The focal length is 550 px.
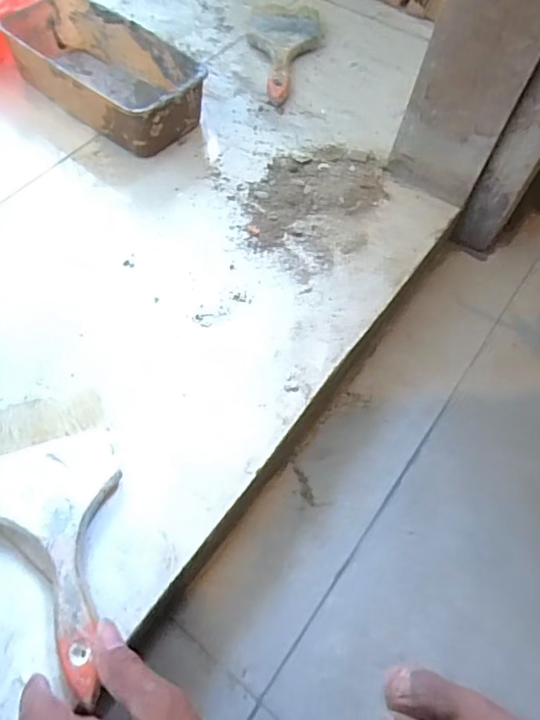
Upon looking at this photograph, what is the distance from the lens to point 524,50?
0.45 meters

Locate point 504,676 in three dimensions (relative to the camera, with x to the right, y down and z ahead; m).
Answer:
(0.172, 0.232, 0.436)

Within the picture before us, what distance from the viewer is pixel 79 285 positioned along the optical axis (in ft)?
1.68

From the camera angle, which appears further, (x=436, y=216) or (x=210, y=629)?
(x=436, y=216)

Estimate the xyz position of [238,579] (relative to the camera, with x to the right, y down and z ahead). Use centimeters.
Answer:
(-2.7, 17.4, 45.2)

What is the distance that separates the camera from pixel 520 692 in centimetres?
43.2

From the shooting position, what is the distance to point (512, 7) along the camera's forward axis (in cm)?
42.8

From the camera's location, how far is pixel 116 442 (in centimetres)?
41.8

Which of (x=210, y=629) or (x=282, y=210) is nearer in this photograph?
(x=210, y=629)

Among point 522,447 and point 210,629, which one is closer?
point 210,629

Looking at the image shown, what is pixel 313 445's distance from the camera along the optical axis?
512mm

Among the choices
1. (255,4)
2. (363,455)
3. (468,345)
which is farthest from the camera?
(255,4)

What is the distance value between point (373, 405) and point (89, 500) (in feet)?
0.90

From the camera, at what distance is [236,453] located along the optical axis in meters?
0.44

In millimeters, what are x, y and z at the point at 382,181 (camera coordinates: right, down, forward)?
(125, -200, 603)

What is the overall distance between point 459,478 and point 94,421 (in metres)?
0.32

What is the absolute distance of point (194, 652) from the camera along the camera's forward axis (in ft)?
1.39

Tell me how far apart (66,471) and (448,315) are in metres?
0.40

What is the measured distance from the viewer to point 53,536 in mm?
381

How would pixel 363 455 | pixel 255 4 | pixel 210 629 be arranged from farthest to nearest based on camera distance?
pixel 255 4 > pixel 363 455 > pixel 210 629

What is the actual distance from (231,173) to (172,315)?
197 millimetres

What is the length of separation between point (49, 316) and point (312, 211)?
0.943ft

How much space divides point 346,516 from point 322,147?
405 millimetres
